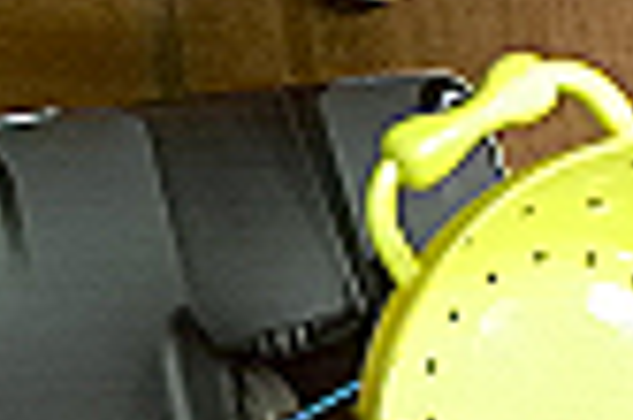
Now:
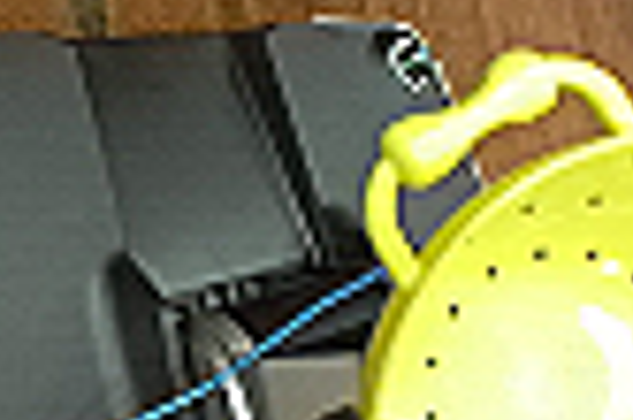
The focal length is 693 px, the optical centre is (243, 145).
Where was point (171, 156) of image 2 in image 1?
[230, 213]
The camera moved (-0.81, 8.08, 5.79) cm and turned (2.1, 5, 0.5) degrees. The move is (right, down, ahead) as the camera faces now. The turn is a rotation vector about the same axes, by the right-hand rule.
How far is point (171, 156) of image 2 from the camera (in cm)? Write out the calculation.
Same point in image 1: (230, 213)
Lens distortion: small
Corrected for the turn = (230, 213) rotated by (-2.1, -5, -0.5) degrees = (170, 240)
Disparity in y = 240 − 156 = 84 px
Pixels from centre = 240 − 145 = 95 px
Depth = (focal length × move down − pixels from centre × move ahead) / disparity = (693 × 8.08 − 95 × 5.79) / 84 = (5599.44 − 550.05) / 84 = 5049.39 / 84 = 60.1 cm
